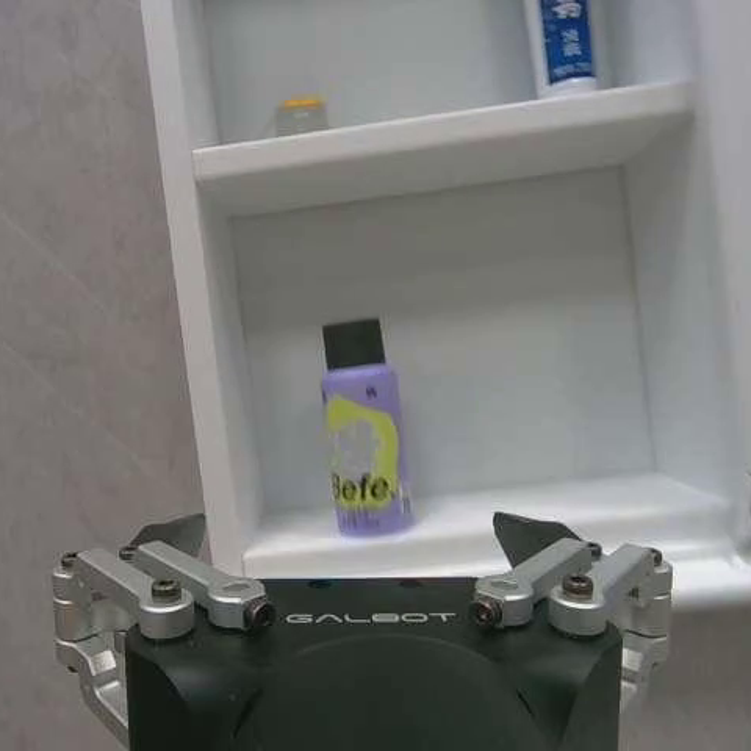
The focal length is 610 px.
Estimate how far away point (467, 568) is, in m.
0.321
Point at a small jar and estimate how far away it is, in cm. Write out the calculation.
Position in the image: (302, 114)
Edge pixels: (274, 118), (326, 112)
Size in the image = sqrt((326 - 274)^2 + (118 - 112)^2) = 52 px
Actual size ≈ 3.4 cm
Distance = focal length * actual size / size in the image = 610 * 3.4 / 52 = 39.9 cm
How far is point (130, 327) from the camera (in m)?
0.440
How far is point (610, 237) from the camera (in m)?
0.406
